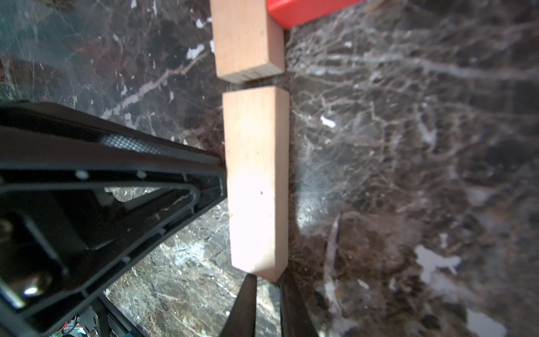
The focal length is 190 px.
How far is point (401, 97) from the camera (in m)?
0.06
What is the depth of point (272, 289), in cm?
10.2
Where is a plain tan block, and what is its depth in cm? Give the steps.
Pixel: (255, 109)
Endpoints: (256, 88), (256, 274)
Size in pixels = 274 - 88 = 186 px
Real size ≈ 7.4 cm
Distance = focal length · real size / size in pixels = 190 · 7.4 / 186 = 7.6 cm
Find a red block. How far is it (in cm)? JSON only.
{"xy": [290, 13], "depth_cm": 6.4}
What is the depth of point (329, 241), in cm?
8.2
